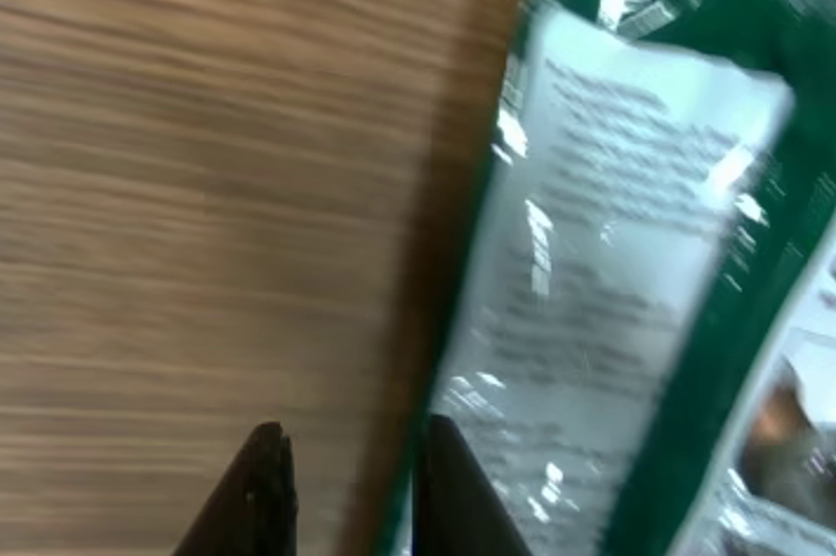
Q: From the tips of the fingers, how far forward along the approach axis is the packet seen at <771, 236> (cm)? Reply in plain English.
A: The approach-axis offset between the TCP and the packet seen at <771, 236> is 7.1 centimetres.
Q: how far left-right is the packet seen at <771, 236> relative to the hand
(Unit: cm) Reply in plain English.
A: The left-right offset of the packet seen at <771, 236> with respect to the end effector is 8.9 centimetres right.
